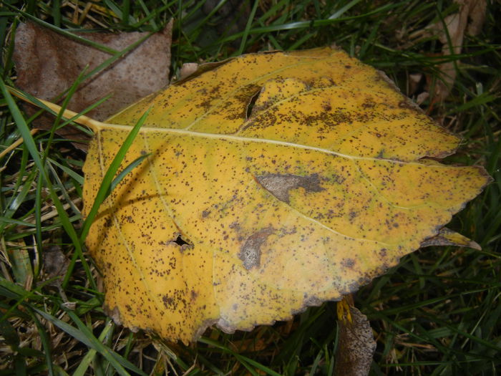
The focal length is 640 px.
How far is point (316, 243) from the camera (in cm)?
12.8
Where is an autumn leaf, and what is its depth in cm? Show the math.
Location: (267, 191)
Edge pixels: (89, 246), (456, 137)
Size in the image = sqrt((456 - 89)^2 + (246 - 137)^2) = 383 px
True size: about 8.0 cm
Distance = focal length * true size / size in the image = 640 * 8.0 / 383 = 13.4 cm
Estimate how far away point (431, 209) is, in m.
0.128
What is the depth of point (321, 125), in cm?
13.6
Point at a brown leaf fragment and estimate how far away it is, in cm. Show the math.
Location: (73, 56)
Edge pixels: (16, 66), (167, 69)
Size in the image = sqrt((167 - 16)^2 + (69 - 66)^2) = 151 px
True size: about 3.8 cm
Distance = focal length * true size / size in the image = 640 * 3.8 / 151 = 16.1 cm
